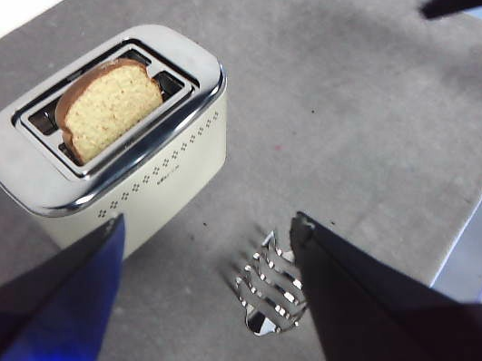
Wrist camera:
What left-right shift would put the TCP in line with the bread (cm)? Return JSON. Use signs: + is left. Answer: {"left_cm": 9.0}
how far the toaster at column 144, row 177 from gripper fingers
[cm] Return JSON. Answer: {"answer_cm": 28.1}
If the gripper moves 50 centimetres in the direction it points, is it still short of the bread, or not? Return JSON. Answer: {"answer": false}
